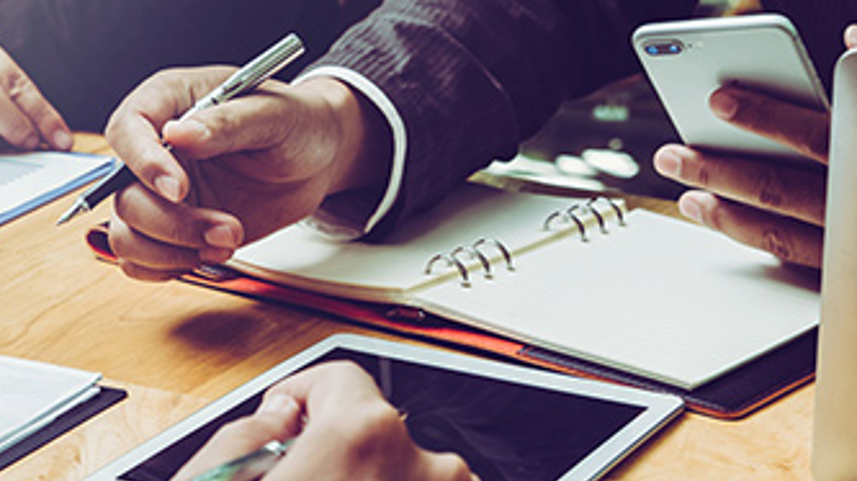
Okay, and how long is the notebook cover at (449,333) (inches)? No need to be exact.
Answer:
Around 11 inches long.
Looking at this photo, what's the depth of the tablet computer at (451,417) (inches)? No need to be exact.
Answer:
32 inches.
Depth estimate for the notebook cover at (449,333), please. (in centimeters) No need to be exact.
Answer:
Roughly 90 centimeters from the viewpoint.
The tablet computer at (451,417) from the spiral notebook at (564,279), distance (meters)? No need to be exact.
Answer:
I'd say 0.14 meters.
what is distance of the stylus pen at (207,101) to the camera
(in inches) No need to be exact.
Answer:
38 inches or so.
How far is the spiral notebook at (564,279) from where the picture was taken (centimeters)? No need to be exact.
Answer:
The depth is 93 centimeters.
